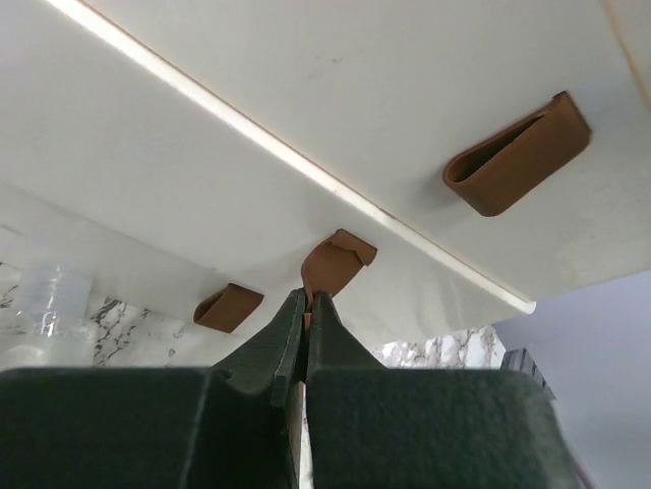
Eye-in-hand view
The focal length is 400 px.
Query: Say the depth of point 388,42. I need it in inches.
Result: Approx. 3.5 in
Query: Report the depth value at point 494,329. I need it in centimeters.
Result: Approx. 54.5 cm
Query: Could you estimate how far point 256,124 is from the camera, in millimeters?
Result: Approx. 112 mm
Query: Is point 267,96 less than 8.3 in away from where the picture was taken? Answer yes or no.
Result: Yes
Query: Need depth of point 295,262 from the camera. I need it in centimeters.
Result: Approx. 17.2 cm
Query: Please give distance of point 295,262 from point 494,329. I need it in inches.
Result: Approx. 18.0 in
